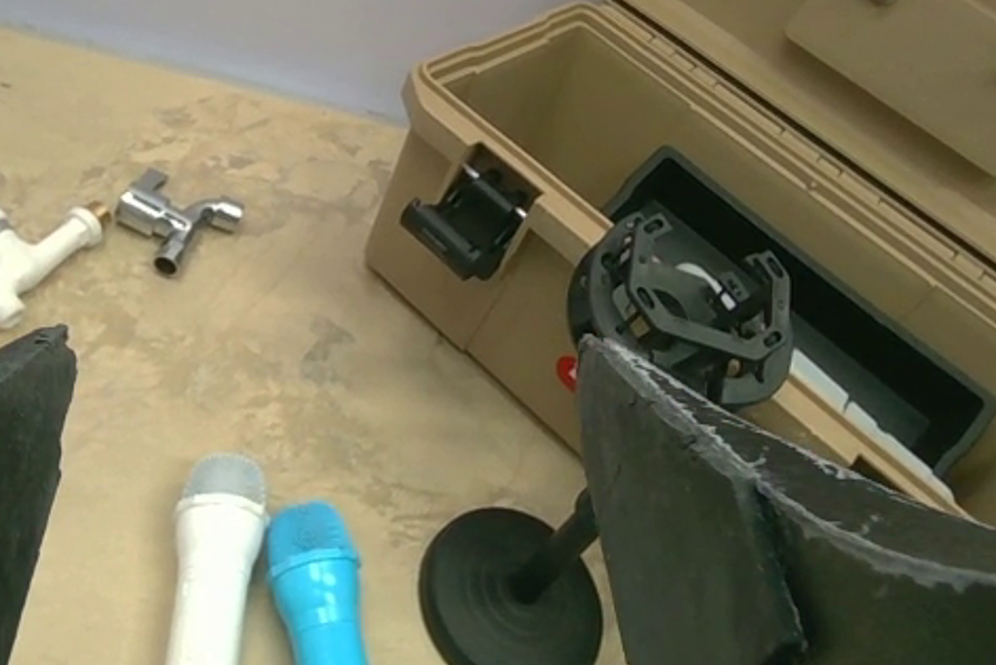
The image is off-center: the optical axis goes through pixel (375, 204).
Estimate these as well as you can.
Find the displacement vector from the gripper fingertips to the blue microphone, in cm, with components along the camera axes, x right, y down, z forward. (-2.3, 15.6, 30.5)
